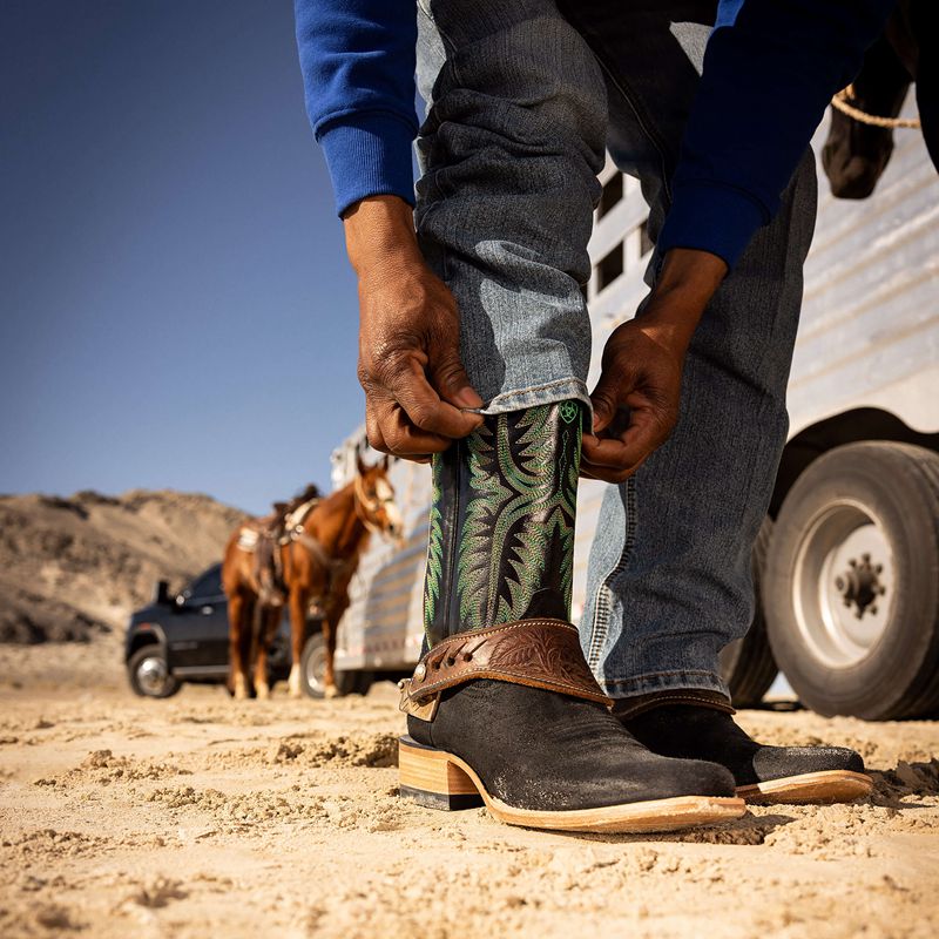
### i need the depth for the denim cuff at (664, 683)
The denim cuff at (664, 683) sits 1.41 m from the camera.

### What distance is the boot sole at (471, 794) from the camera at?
The estimated depth of the boot sole at (471, 794) from the camera is 1.28 m.

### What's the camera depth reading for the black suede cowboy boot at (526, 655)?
The image puts the black suede cowboy boot at (526, 655) at a depth of 1.23 m.

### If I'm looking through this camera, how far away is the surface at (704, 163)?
The surface at (704, 163) has a depth from the camera of 1.40 m.

